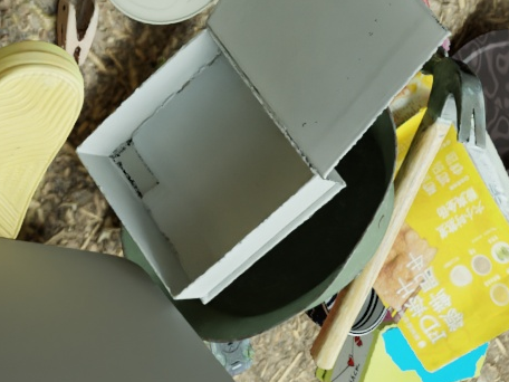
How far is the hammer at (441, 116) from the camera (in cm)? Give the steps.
Edge pixels: (455, 60), (329, 370)
Physical size across the line of sight: about 31.7 cm
Size in pixels = sqrt((455 - 329)^2 + (370 - 60)^2) = 335 px
Focal length: about 1020 px
Distance from the camera = focal length * physical size / size in pixels = 1020 * 31.7 / 335 = 96.5 cm
